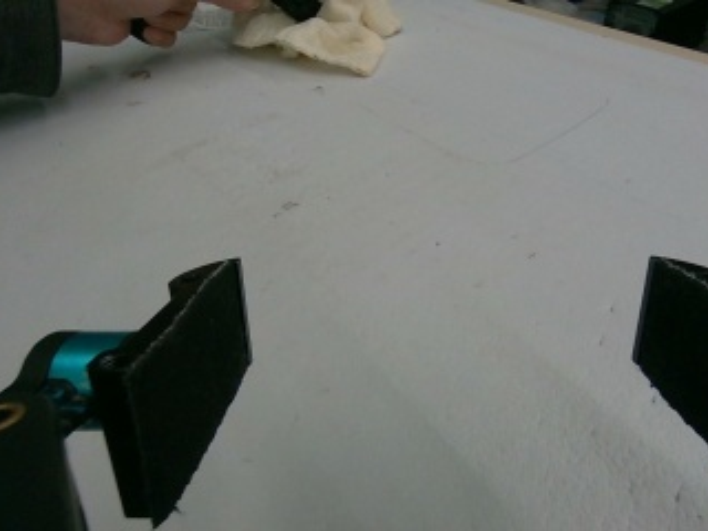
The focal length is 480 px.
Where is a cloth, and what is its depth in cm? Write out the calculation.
Position in the image: (341, 38)
Opposite edges: (235, 37), (390, 37)
Apparent size = 390 − 235 = 155 px
Actual size ≈ 13.6 cm
Depth = focal length × actual size / apparent size = 480 × 13.6 / 155 = 42.1 cm
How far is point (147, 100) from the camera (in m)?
0.358
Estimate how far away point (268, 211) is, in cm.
25.3
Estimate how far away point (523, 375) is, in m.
0.177
